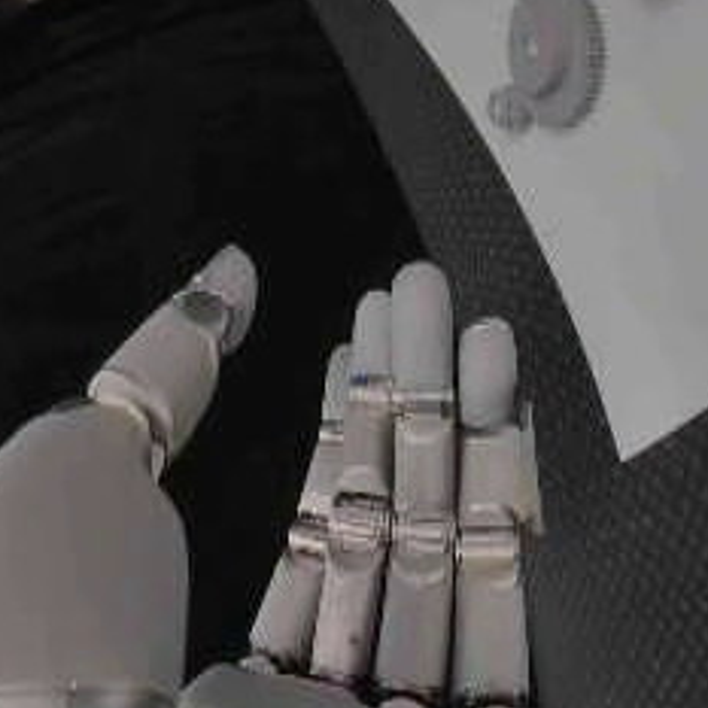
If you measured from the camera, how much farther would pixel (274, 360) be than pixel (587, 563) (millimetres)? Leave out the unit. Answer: 572
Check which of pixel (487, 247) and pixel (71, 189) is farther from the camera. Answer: pixel (71, 189)
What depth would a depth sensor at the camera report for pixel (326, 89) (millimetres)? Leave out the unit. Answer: 1134
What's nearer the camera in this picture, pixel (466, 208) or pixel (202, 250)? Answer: pixel (466, 208)
